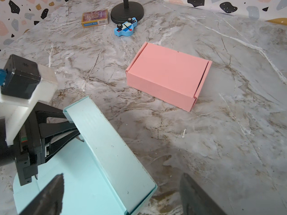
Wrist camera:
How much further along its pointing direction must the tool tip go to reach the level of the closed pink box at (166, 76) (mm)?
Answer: 231
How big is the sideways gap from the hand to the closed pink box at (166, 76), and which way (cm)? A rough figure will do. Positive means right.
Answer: 10
